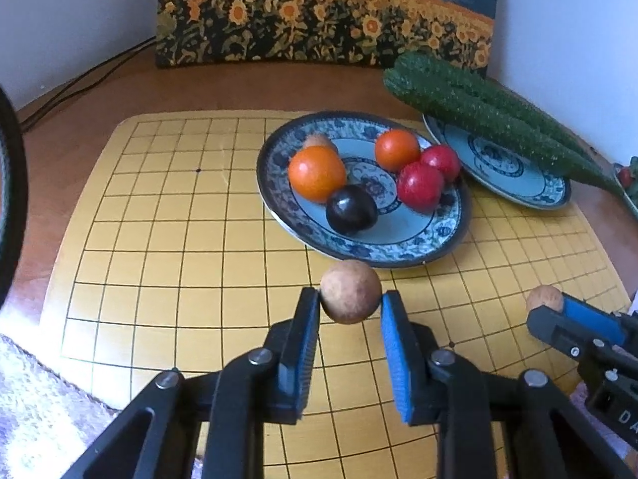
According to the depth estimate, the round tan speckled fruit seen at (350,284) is 11 centimeters from the camera.
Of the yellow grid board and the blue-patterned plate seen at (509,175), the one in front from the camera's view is the yellow grid board.
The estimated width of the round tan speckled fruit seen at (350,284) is 2 centimeters.
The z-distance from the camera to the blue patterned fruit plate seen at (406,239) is 19 centimeters.
